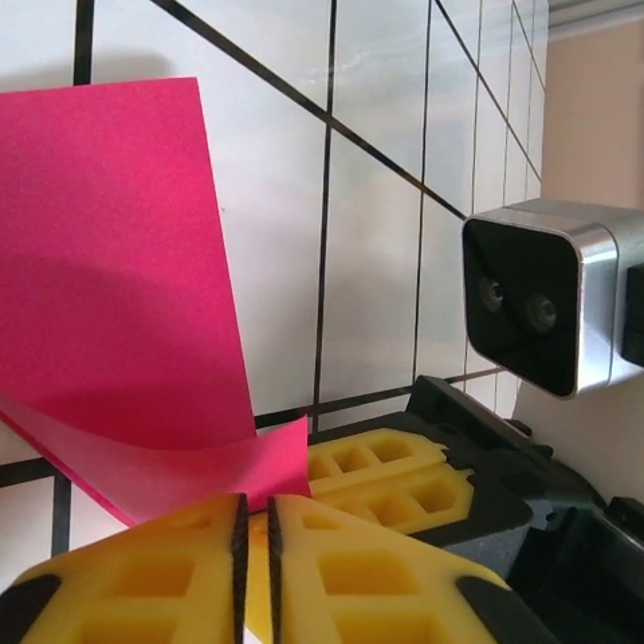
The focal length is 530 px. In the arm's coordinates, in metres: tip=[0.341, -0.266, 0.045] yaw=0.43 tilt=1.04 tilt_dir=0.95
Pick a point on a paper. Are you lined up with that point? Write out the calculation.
Paper: pixel (31, 234)
Where the gripper would land if it went straight down: (145, 488)
Gap right in the image ≈ -0.022 m
Gap up in the image ≈ 0.050 m
Image right, in the arm's axes = (cos(yaw), sin(yaw)) = (cos(0.43), sin(0.43)) = (0.909, 0.417)
Image up, in the arm's axes = (-sin(yaw), cos(yaw)) = (-0.417, 0.909)
Move = gap right · image right + gap up · image up = -0.022 · (0.909, 0.417) + 0.050 · (-0.417, 0.909) = (-0.041, 0.036) m
Goal = tip + move = (0.341, -0.266) + (-0.041, 0.036) = (0.300, -0.230) m
Distance to move = √((-0.041)² + 0.036²) = 0.055 m
Lined up (within 0.02 m)? 0.055 ≥ 0.02, so no
